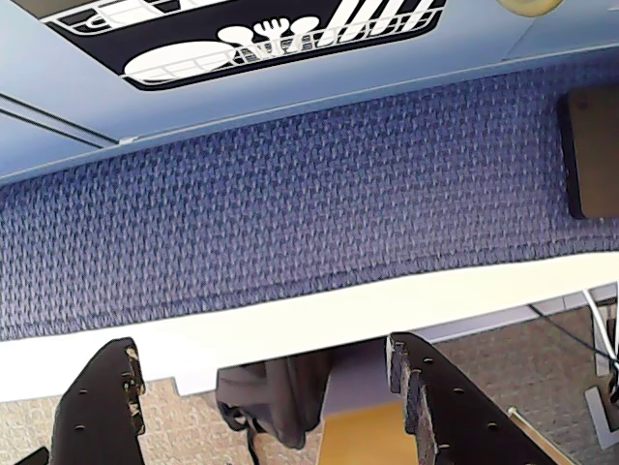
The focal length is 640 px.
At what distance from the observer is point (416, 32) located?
8.99 inches

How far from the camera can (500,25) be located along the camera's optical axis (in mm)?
237

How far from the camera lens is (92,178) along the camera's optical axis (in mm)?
297

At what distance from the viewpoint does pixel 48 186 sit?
0.298 meters

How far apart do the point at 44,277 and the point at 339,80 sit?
17.2 cm

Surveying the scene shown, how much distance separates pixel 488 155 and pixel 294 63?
0.111 meters

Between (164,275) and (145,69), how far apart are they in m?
0.119

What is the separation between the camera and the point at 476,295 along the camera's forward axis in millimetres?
378

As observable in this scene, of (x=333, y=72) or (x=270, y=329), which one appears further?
(x=270, y=329)

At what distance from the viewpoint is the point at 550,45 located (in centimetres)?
27.2

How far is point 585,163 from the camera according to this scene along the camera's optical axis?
0.952 ft

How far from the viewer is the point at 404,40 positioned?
0.234 meters

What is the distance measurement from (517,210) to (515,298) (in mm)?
97

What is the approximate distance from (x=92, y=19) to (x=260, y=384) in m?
0.301

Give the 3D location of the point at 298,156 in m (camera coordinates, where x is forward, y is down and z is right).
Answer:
(0.296, -0.034, -0.016)

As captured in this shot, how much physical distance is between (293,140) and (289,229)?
4.1 centimetres

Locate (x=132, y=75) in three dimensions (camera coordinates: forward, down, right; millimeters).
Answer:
(212, -53, -68)

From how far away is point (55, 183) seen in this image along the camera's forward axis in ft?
0.977

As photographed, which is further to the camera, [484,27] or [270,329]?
[270,329]

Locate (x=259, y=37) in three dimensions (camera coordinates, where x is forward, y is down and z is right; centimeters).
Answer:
(20.5, -6.3, -2.4)
